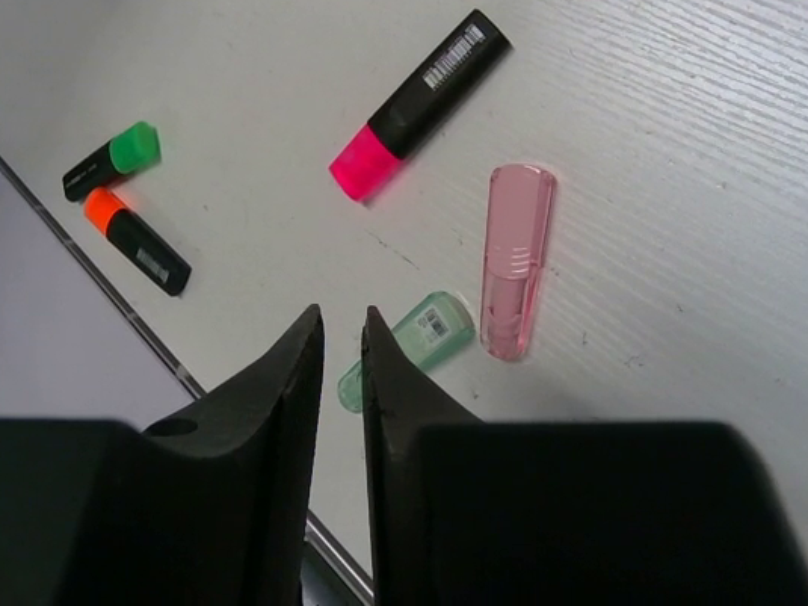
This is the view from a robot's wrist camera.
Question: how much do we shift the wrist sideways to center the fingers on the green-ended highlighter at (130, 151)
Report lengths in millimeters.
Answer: 154 mm to the left.

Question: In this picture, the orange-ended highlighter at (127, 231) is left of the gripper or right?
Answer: Left.

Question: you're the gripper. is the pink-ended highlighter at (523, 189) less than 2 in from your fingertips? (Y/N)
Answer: N.

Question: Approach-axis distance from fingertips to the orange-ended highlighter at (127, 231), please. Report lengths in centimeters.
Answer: ~18.0 cm.

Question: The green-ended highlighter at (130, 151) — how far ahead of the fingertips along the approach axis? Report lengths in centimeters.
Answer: ~21.9 cm.

